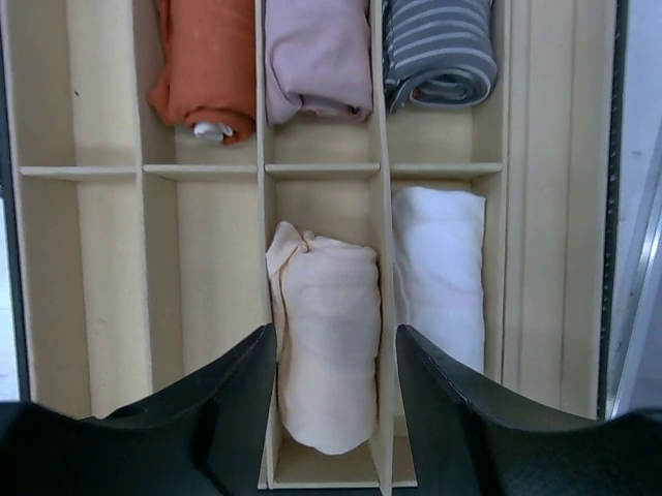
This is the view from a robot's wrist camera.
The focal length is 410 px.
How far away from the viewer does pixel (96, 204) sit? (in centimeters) 23.2
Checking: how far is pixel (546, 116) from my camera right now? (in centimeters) 18.8
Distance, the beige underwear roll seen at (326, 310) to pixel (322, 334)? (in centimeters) 1.2
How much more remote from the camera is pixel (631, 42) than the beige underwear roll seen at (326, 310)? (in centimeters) 4.2
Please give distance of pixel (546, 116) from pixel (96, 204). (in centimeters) 24.3
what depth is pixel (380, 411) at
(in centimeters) 20.2
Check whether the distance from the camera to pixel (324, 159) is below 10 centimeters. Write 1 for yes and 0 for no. 0
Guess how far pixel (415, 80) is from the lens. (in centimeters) 18.7
